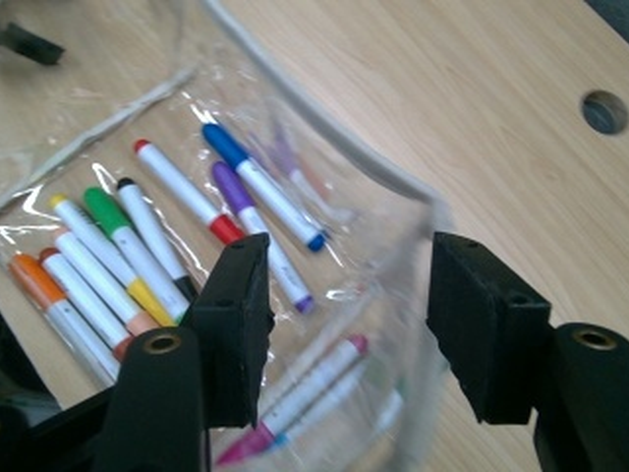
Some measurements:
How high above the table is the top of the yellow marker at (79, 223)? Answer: 0.7 inches
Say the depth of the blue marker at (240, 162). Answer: 13.0 inches
